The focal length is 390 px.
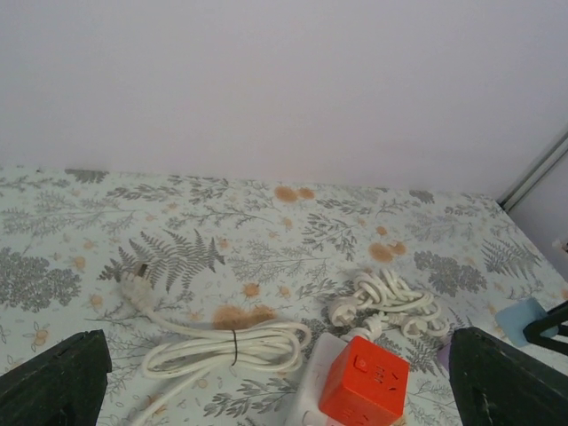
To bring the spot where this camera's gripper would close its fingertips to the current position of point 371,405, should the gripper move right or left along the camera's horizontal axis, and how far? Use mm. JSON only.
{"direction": "right", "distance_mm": 78}

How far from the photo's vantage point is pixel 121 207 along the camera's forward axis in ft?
1.715

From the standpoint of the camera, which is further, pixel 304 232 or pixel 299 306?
pixel 304 232

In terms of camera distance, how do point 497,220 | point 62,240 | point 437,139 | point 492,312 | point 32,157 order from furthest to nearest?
point 497,220 > point 437,139 > point 492,312 > point 32,157 > point 62,240

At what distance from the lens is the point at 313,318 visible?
1.605 feet

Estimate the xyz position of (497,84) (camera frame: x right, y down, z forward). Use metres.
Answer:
(0.346, -0.209, 0.632)

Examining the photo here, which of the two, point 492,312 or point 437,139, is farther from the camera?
point 437,139

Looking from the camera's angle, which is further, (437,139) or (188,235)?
(437,139)

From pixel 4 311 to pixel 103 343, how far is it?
379mm

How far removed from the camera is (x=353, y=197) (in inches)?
27.71

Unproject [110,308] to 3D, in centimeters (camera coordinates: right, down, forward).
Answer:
(-19.2, 10.5, 41.5)

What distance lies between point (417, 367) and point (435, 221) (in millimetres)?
322

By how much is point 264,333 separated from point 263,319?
0.201ft

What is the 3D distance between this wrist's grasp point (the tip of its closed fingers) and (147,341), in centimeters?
35.5

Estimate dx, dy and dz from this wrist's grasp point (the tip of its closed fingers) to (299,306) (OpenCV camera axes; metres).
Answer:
(0.021, 0.086, 0.401)

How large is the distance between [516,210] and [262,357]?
28.55 inches

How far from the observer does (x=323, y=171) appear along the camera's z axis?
681 millimetres

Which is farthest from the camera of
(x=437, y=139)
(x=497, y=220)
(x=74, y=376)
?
(x=497, y=220)

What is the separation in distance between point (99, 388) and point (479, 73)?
67.5 centimetres

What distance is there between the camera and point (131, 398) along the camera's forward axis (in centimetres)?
35.9

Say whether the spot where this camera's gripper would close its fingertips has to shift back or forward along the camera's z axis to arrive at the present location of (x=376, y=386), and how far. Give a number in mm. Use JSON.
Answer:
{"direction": "forward", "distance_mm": 253}

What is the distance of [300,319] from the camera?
48.2cm

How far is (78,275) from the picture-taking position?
1.413 ft

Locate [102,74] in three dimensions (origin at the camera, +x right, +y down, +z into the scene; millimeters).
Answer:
(-223, -170, 459)

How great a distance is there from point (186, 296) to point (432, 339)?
0.331 m

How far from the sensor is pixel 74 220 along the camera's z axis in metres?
0.483

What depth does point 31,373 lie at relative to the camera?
0.223 ft
